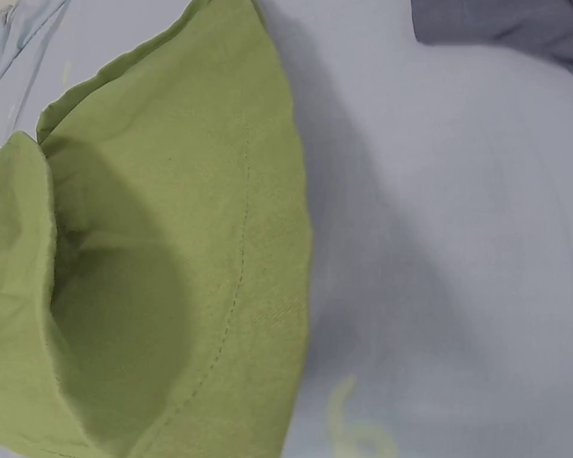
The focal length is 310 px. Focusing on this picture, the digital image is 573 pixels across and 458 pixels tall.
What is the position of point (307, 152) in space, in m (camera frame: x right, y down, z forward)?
(0.009, -0.032, 0.131)

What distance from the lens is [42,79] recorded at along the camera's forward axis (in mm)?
343

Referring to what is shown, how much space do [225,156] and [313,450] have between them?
0.12 m

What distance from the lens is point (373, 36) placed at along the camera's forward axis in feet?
0.45

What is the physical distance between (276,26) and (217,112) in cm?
7.0

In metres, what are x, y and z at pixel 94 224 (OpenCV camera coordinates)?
(-0.108, -0.005, 0.153)

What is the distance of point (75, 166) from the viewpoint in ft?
0.58

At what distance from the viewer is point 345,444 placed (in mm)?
92

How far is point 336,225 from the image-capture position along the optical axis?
0.12 metres

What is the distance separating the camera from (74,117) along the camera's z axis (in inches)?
7.37

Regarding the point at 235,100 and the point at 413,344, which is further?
the point at 235,100

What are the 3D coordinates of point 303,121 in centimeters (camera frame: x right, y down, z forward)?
(0.9, -4.7, 13.7)

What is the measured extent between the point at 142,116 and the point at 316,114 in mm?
100

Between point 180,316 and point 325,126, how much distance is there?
0.325ft

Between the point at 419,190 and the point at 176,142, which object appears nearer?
the point at 419,190

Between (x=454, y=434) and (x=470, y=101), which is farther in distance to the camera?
(x=470, y=101)

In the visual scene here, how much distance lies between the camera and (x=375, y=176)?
4.61 inches

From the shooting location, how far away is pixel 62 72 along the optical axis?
30.6 centimetres

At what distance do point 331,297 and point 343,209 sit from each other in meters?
0.03

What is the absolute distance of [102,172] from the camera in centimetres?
16.3

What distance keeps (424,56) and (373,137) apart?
4.6 cm

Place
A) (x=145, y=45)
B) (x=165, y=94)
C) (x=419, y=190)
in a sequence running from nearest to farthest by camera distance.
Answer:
(x=419, y=190), (x=165, y=94), (x=145, y=45)

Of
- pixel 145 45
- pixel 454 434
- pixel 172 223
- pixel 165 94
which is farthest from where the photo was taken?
pixel 145 45
